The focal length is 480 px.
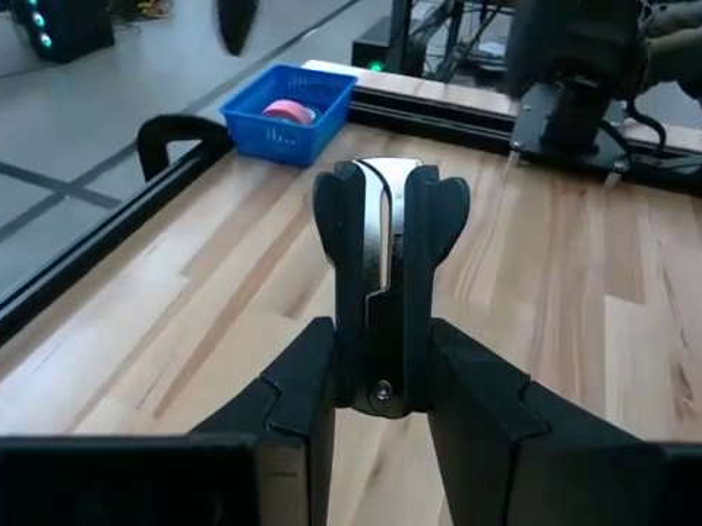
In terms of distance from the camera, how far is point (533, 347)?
0.360 meters

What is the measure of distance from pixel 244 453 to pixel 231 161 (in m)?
0.534

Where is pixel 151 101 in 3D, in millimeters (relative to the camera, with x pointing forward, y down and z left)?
(2713, -942, 1165)

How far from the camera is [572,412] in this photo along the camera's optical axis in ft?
0.216

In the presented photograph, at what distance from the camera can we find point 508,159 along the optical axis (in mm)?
568

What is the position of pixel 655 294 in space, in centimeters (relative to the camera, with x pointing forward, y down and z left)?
(41.0, 2.7, -26.0)

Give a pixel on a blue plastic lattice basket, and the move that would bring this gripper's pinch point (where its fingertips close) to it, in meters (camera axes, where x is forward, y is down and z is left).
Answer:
(256, 133), offset (0.409, -0.162, 0.111)

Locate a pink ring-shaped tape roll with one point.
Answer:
[290, 108]

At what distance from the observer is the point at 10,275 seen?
1575 mm

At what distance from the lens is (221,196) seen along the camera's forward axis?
1.592 feet

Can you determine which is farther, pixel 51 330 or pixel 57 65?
pixel 57 65

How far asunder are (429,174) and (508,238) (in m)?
0.381

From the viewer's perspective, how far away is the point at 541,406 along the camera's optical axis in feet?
0.219

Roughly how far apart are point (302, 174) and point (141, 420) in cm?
31.3

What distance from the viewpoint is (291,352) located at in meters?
0.085

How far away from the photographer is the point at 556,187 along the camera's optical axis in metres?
0.531

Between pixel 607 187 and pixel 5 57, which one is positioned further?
pixel 5 57

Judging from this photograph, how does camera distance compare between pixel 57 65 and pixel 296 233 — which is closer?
pixel 296 233

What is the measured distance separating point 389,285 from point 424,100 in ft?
2.019
